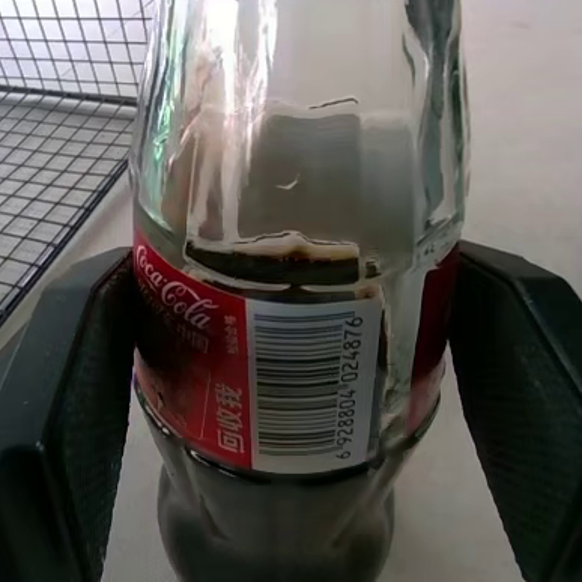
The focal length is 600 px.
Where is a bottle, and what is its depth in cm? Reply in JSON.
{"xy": [327, 327], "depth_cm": 7.1}
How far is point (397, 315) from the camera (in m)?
0.07
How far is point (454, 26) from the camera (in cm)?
7.5
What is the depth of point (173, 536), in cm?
11.8
